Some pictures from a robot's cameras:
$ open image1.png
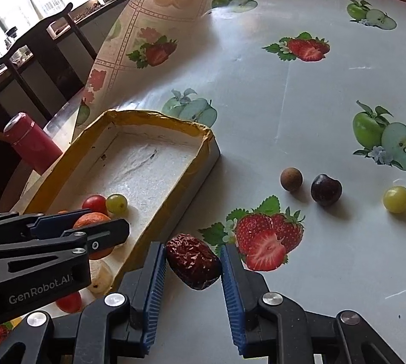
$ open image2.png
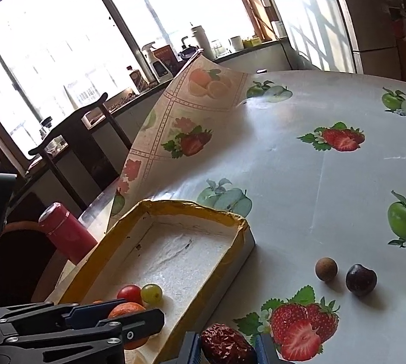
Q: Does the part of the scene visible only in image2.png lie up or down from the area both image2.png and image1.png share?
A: up
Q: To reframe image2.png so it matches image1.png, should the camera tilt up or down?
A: down
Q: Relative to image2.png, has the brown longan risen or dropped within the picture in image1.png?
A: risen
